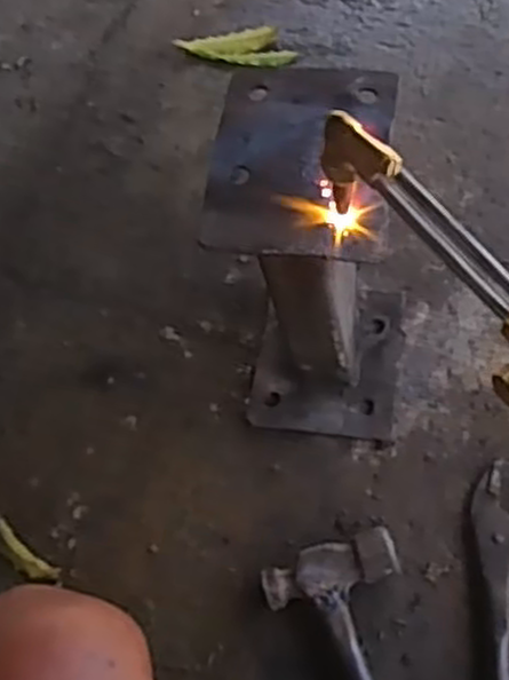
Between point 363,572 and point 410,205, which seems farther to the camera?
point 363,572

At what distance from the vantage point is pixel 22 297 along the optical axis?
846 millimetres

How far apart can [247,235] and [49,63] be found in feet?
1.67

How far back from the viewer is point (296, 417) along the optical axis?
2.516ft

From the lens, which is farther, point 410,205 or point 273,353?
point 273,353

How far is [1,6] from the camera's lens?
1.02 meters

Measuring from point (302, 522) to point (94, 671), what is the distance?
369 millimetres

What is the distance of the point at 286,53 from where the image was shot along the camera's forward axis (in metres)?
0.94

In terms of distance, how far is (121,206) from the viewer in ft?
2.90

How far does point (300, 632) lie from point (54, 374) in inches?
12.29

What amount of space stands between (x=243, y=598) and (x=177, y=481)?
0.11 metres

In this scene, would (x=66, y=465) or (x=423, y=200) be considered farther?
(x=66, y=465)

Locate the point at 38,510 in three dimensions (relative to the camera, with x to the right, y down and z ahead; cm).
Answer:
(-17.8, 13.8, 76.1)

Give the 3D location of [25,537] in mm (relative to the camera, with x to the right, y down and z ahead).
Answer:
(-184, 157, 750)

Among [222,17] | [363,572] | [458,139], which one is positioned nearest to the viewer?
[363,572]

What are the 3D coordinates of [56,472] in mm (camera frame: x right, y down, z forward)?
(-167, 110, 778)

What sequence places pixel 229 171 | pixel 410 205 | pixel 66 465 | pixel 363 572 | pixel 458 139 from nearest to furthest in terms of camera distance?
1. pixel 410 205
2. pixel 229 171
3. pixel 363 572
4. pixel 66 465
5. pixel 458 139

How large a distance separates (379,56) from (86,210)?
14.05 inches

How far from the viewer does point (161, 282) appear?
2.765ft

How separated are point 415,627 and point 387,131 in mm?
372

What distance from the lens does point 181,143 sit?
0.91 metres

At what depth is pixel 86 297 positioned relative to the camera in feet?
2.76

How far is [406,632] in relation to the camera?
681mm
